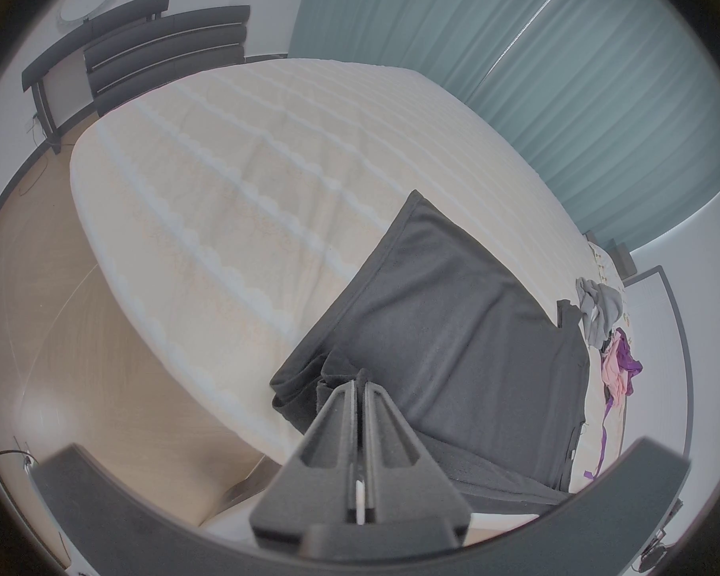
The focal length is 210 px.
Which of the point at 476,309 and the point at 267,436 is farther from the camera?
the point at 476,309

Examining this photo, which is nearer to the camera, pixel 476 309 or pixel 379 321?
pixel 379 321

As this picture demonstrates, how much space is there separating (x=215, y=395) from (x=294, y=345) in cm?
7.4

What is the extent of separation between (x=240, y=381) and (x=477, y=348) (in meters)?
0.24

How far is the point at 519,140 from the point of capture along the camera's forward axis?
951 millimetres

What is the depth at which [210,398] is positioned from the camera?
0.13 metres

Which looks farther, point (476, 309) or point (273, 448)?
point (476, 309)

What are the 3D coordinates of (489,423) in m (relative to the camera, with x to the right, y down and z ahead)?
(0.148, 0.157, 0.187)

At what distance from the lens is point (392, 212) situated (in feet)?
0.80

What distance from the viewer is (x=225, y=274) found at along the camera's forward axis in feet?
0.50

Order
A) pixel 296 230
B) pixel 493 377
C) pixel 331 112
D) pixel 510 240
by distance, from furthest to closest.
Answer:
pixel 510 240
pixel 331 112
pixel 493 377
pixel 296 230

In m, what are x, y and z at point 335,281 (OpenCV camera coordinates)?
(-0.022, -0.006, 0.186)

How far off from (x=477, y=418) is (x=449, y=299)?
13.8 centimetres

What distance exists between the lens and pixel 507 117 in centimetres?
88.8

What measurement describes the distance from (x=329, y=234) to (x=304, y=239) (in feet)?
0.09

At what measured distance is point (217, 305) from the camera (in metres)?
0.14

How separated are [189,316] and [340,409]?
0.459 feet

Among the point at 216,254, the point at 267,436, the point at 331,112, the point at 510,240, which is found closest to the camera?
the point at 267,436

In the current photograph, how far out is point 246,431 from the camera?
0.13 metres

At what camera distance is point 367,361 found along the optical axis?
166 millimetres

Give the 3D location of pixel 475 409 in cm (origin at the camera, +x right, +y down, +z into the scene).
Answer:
(12.5, 13.2, 18.7)

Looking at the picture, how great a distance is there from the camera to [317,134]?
0.25 metres

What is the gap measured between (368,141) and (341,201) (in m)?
0.15
